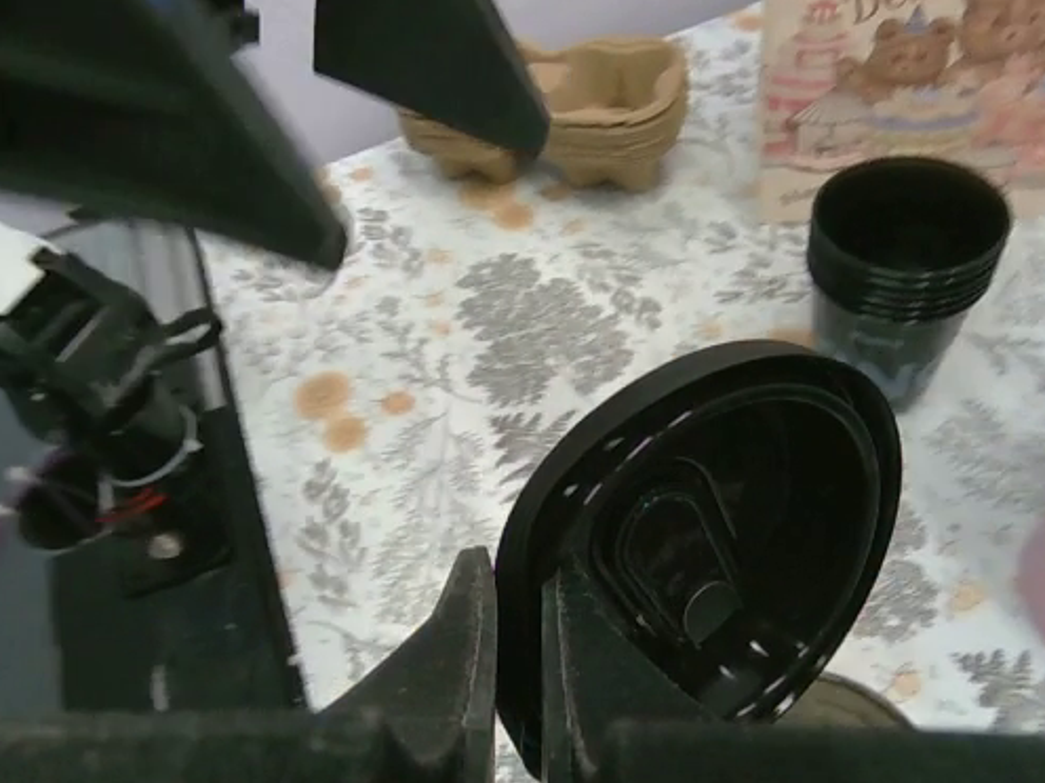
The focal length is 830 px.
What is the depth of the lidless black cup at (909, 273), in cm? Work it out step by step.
Physical size ≈ 8.5 cm
Edges: (812, 214), (968, 310)
Apparent size = sqrt((968 - 812)^2 + (310 - 214)^2) = 183 px
Depth = focal length * physical size / apparent size = 830 * 8.5 / 183 = 38.6 cm
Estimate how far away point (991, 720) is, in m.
0.371
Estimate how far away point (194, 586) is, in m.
0.481
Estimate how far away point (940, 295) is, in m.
0.376
